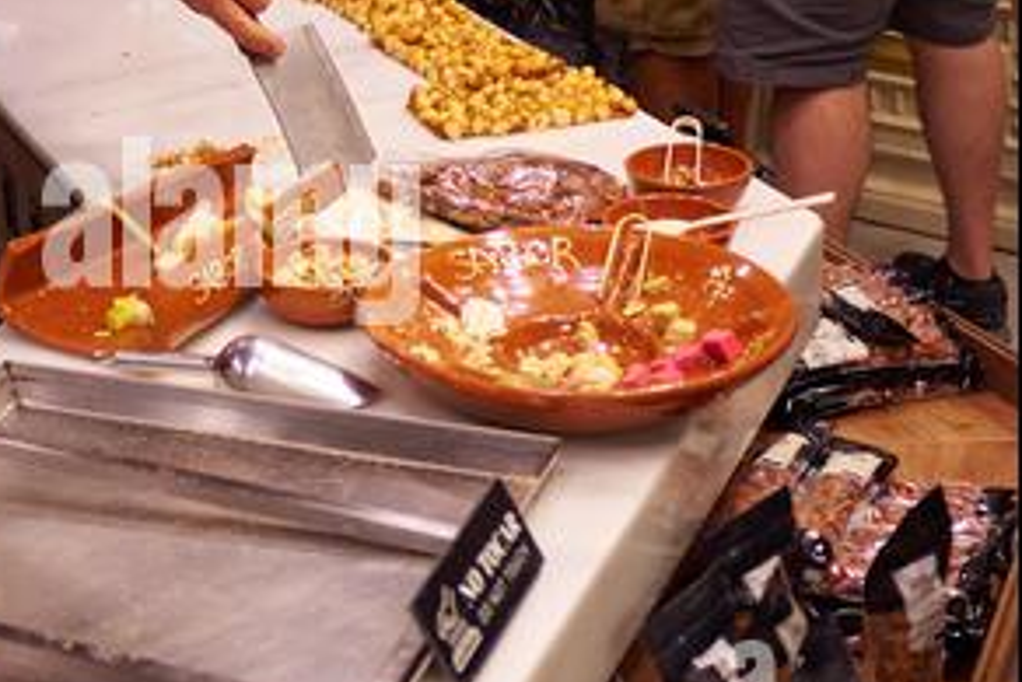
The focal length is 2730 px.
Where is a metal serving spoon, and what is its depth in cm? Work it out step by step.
Position in the image: (267, 372)
Opposite edges: (113, 354), (379, 393)
Apparent size = sqrt((379 - 113)**2 + (393 - 354)**2) = 269 px
Real size ~ 21.2 cm
Depth = focal length * real size / apparent size = 2730 * 21.2 / 269 = 215.2 cm
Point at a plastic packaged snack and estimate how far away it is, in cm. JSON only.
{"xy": [908, 631], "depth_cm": 195.4}
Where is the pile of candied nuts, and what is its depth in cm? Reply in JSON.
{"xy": [446, 47], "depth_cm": 296.9}
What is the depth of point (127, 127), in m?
2.859
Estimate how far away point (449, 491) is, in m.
2.006
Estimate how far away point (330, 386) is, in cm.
214.1
